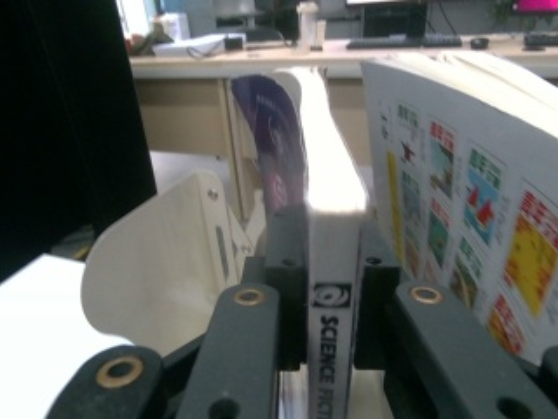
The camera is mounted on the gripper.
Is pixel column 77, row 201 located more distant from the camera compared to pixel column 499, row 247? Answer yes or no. Yes
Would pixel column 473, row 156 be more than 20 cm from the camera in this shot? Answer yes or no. No
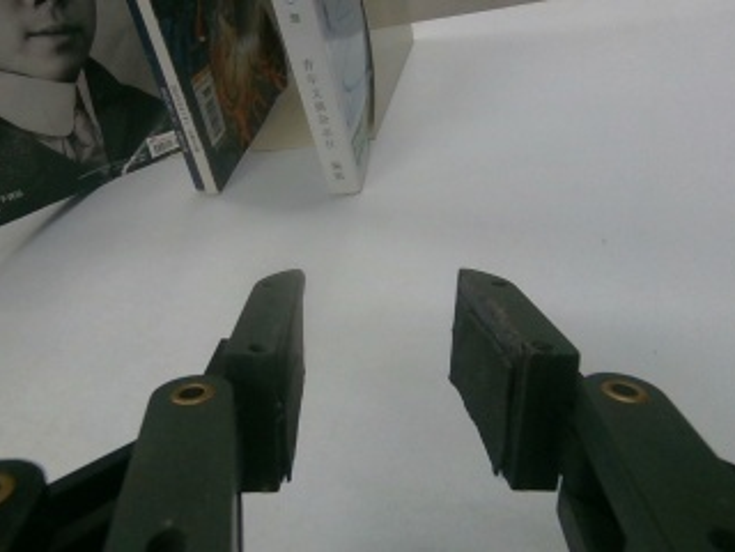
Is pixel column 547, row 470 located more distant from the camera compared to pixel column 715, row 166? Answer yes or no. No
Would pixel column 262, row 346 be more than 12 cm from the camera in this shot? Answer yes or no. No
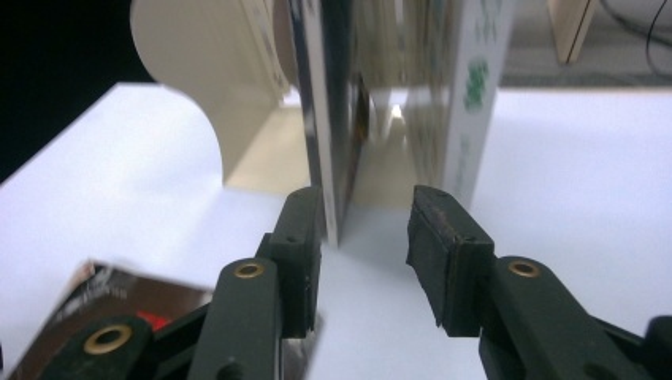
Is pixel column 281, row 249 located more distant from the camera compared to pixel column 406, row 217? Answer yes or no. No
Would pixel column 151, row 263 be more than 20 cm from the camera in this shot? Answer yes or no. Yes
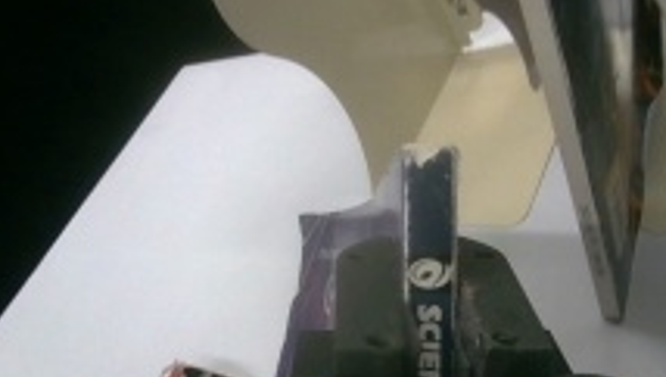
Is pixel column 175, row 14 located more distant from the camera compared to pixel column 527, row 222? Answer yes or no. Yes
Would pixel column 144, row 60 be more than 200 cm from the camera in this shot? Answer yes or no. No
